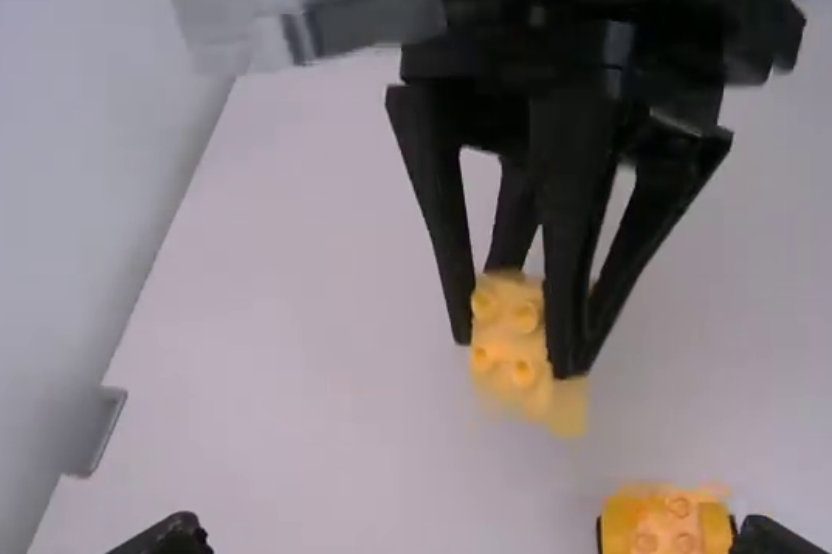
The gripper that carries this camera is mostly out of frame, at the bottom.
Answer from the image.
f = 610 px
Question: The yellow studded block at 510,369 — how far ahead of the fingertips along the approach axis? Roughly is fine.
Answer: 8 centimeters

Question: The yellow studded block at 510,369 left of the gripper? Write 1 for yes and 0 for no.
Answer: 0

